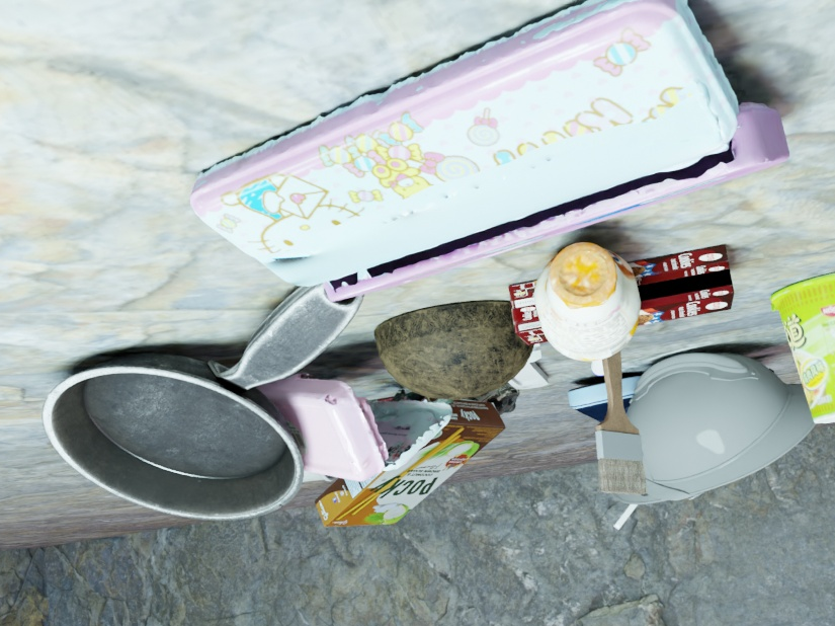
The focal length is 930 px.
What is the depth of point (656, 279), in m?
0.603
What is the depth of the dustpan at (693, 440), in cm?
115.5
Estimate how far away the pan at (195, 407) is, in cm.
63.1
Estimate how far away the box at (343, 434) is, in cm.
74.7
